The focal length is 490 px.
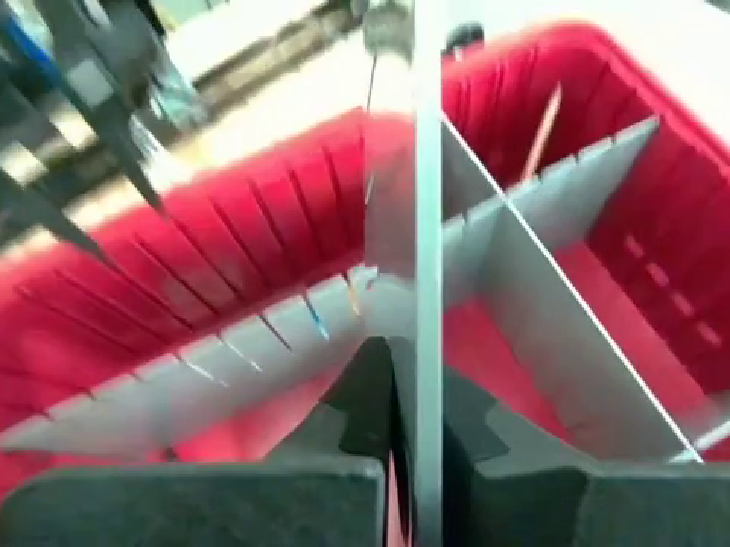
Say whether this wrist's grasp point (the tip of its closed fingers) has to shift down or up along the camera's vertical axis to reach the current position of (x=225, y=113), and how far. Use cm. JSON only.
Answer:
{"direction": "up", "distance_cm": 23.7}

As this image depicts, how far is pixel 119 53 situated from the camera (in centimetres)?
28.1

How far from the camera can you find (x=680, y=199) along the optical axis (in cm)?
33.2

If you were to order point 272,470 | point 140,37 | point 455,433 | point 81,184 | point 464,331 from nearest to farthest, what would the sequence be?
point 272,470 → point 455,433 → point 140,37 → point 464,331 → point 81,184

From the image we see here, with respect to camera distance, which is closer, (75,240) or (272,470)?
(272,470)

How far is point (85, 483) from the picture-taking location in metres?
0.03

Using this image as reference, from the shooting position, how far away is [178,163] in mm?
637

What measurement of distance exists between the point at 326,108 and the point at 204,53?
8.58 inches

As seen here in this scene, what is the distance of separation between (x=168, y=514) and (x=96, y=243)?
1.071 feet

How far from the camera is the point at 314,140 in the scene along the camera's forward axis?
33.8 cm

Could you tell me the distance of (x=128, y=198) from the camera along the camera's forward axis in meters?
0.61

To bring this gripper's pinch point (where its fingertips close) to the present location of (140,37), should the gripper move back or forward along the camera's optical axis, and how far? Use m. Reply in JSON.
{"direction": "forward", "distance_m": 0.179}

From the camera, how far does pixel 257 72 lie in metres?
0.68

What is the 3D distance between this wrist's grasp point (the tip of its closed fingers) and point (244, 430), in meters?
0.32

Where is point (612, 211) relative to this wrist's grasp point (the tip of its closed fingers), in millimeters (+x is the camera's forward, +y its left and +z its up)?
(282, -187, 67)

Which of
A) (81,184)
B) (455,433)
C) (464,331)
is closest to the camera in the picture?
(455,433)

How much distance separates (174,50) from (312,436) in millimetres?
798

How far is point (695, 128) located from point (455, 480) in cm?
33.3

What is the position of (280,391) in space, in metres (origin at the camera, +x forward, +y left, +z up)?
(0.394, 0.068, -0.095)

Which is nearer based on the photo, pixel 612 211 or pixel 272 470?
pixel 272 470

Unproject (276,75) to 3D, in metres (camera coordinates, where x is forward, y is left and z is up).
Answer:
(0.678, 0.124, 0.275)

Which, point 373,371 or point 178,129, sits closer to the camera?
point 373,371

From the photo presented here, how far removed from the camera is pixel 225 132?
65.0 cm

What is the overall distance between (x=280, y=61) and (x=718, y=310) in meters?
0.59

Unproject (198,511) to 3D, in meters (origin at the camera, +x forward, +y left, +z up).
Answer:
(0.035, 0.012, -0.017)

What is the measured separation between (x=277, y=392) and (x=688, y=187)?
12.84 inches

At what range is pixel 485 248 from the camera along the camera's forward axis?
34.2cm
